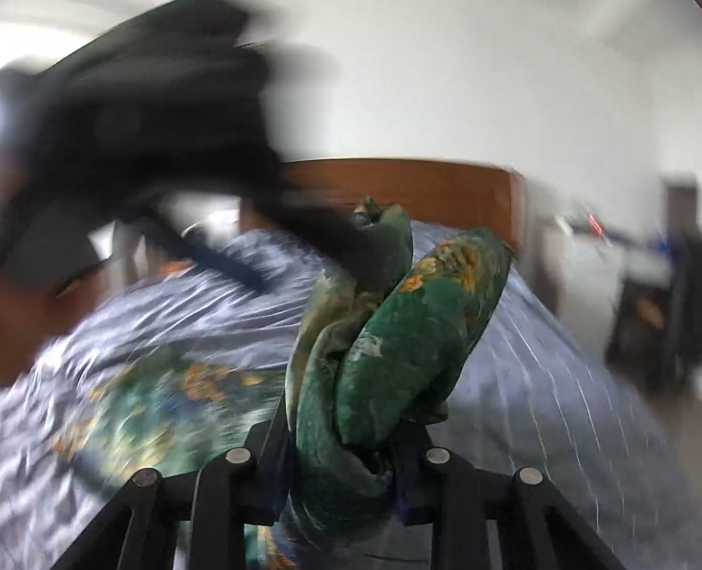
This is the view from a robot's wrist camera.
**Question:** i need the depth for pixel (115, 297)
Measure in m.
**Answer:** 0.845

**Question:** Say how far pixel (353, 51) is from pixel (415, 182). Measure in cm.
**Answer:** 105.9

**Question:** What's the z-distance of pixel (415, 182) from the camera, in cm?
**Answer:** 175.1

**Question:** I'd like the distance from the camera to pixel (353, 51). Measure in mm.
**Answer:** 1709

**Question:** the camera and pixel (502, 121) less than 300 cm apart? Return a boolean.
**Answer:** True

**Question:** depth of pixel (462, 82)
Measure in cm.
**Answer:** 162.7

